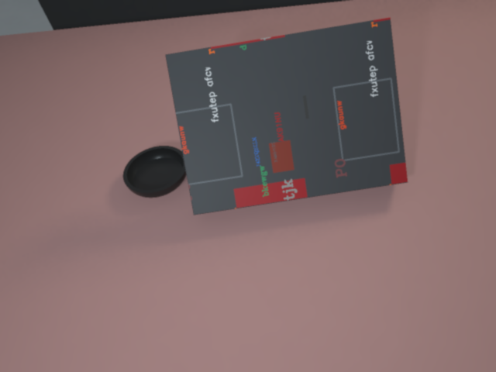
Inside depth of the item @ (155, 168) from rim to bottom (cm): 1
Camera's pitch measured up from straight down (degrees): 42
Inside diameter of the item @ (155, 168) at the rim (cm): 6
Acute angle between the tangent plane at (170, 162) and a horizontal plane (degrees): 2
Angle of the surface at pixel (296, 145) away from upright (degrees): 41
